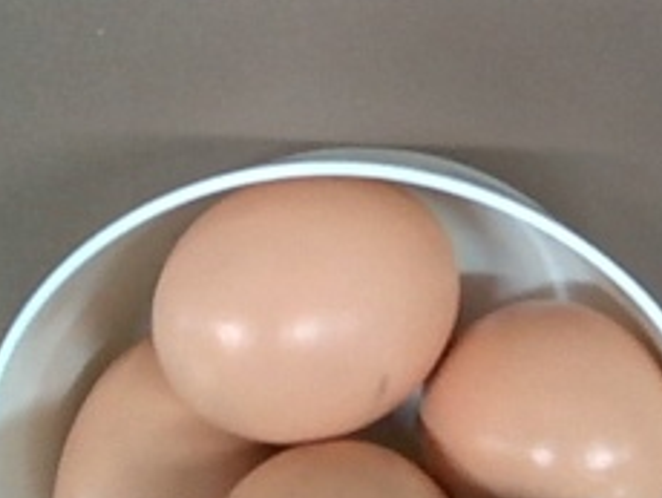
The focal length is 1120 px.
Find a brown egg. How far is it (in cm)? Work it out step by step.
Location: (306, 295)
Edge pixels: (153, 310), (456, 310)
Apparent size = 456 - 153 = 303 px
Actual size ≈ 4.5 cm
Distance from the camera = focal length · actual size / apparent size = 1120 · 4.5 / 303 = 16.6 cm
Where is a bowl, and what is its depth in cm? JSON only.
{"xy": [82, 320], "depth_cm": 17.9}
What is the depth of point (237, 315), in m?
0.158
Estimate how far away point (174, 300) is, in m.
0.162
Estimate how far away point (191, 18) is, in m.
0.196
